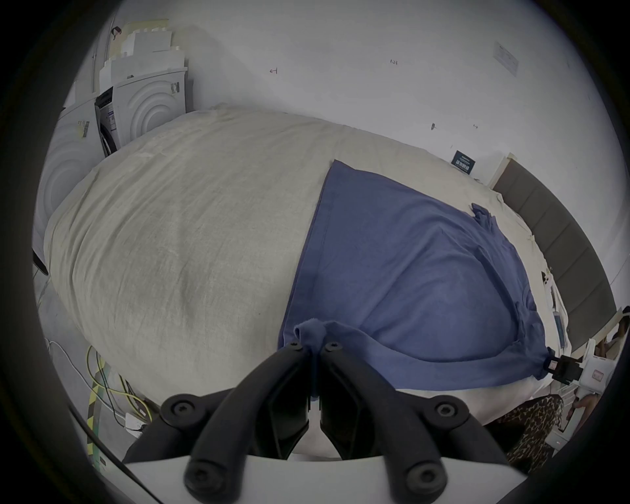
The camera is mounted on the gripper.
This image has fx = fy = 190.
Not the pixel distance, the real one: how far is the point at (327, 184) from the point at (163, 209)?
approx. 300 mm
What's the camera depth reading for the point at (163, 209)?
approx. 237 mm
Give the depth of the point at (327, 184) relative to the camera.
approx. 339 mm
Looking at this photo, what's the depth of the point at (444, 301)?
approx. 222 mm
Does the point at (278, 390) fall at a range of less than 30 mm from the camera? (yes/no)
no
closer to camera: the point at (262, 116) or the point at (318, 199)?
the point at (318, 199)
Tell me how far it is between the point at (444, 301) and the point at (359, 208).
approx. 206 mm
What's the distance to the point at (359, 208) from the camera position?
approx. 313 mm
